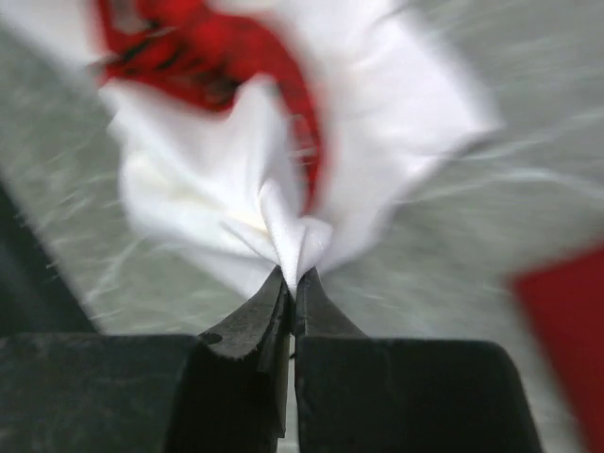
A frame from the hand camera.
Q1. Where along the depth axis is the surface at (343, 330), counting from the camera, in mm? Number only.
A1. 80

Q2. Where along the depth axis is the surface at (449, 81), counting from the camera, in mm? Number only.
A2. 318

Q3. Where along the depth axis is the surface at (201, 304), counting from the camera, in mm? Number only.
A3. 370

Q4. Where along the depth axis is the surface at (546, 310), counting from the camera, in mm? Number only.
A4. 298

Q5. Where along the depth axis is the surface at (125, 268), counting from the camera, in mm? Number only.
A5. 378

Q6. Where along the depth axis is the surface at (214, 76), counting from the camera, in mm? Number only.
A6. 296

